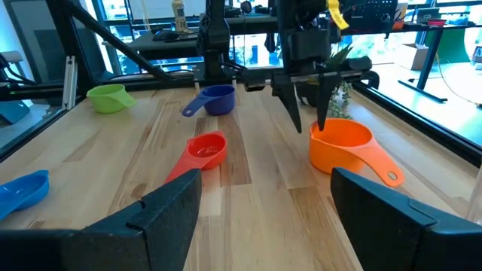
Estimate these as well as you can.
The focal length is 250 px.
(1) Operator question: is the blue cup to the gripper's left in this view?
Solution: yes
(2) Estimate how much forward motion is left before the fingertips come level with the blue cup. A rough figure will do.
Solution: 0.40 m
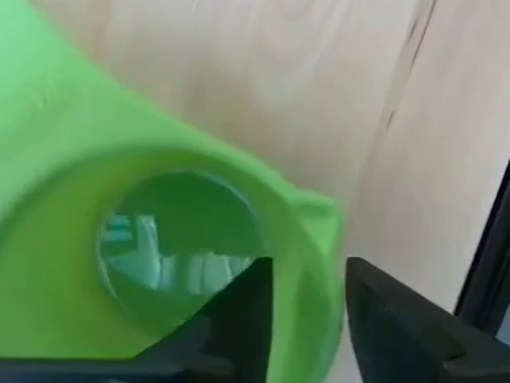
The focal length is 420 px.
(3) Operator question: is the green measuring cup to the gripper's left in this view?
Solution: yes
